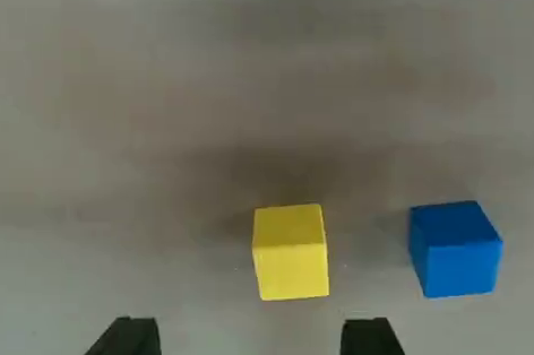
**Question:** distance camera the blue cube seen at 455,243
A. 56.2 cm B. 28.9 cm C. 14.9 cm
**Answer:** B

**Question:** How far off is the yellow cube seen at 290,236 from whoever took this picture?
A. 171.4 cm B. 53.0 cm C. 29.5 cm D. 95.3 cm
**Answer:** C

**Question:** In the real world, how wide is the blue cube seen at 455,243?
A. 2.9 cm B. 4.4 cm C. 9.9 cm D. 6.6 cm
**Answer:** D

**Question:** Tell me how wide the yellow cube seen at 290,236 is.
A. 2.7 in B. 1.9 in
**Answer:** B

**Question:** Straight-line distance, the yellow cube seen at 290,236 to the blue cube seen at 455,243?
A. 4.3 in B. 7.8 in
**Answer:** A

